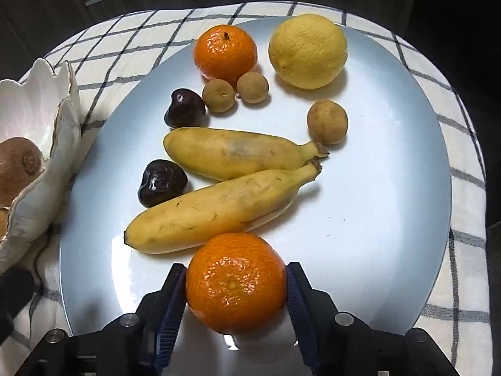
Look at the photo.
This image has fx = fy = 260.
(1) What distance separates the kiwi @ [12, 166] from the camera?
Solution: 5.3 inches.
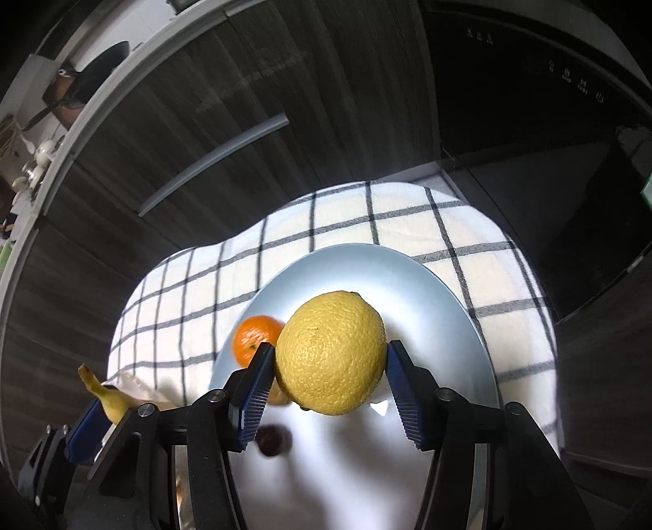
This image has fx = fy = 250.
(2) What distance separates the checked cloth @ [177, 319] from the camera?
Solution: 10.7 inches.
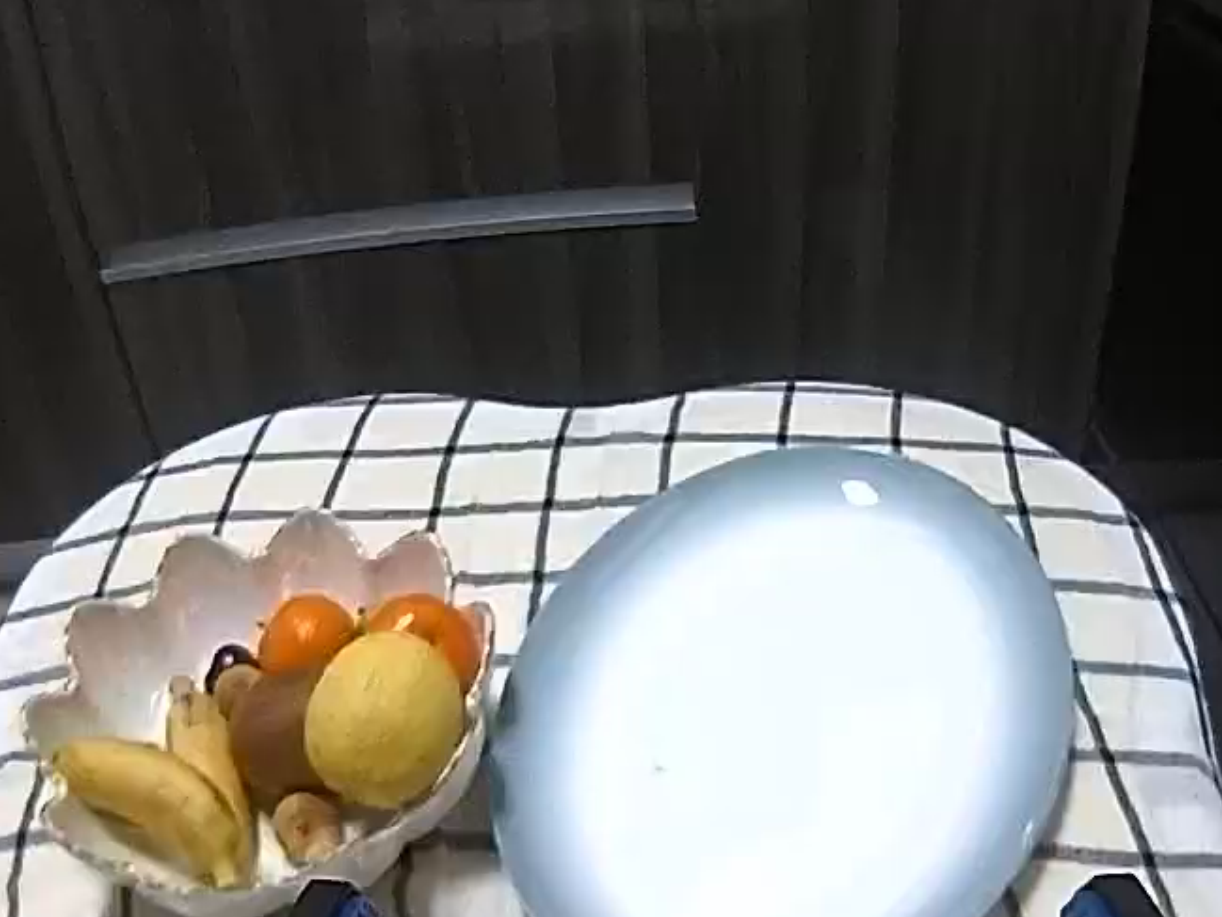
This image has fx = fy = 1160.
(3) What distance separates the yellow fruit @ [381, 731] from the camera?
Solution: 14.8 inches.
